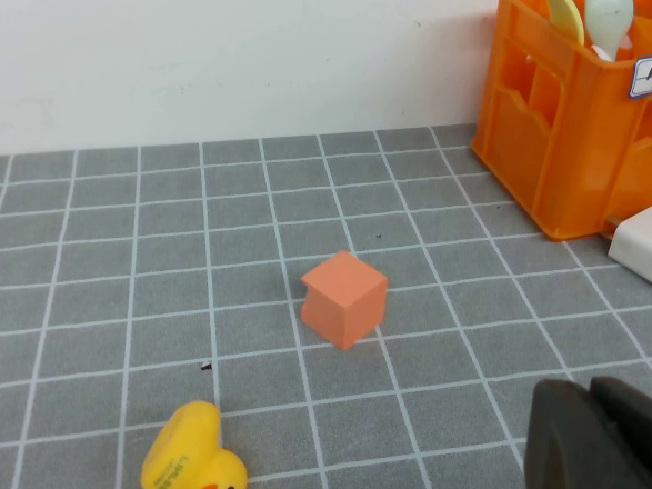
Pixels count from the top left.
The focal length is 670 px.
Need the farther of point (390, 362) and point (316, 9) from the camera.
Point (316, 9)

Which is further off, the orange cube at (344, 297) or point (48, 182)?
Point (48, 182)

Which is at a greater distance from the camera, point (27, 465) or point (428, 208)?
Point (428, 208)

